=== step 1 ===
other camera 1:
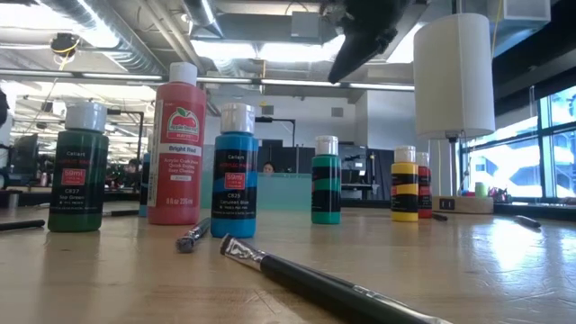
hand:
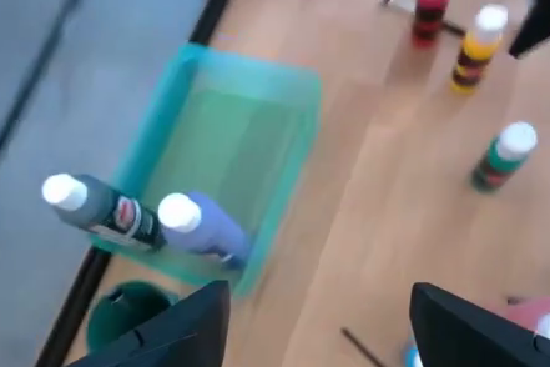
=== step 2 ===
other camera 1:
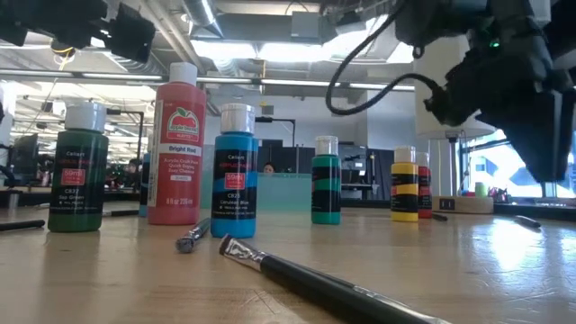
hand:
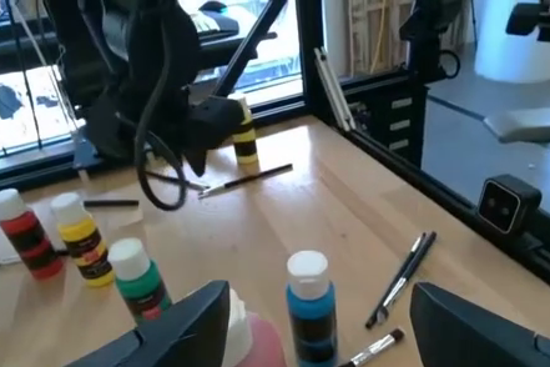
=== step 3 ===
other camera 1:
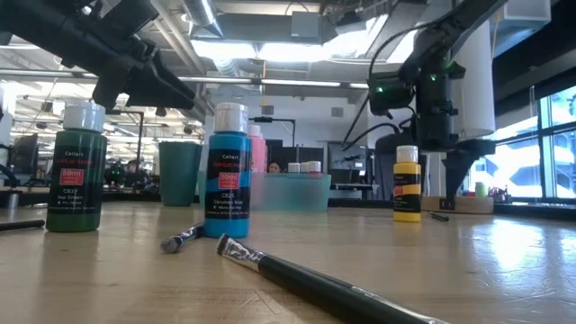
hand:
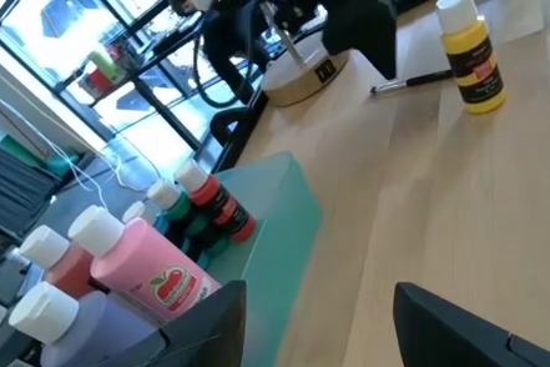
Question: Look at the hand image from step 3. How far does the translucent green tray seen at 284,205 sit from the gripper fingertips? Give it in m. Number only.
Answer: 0.234

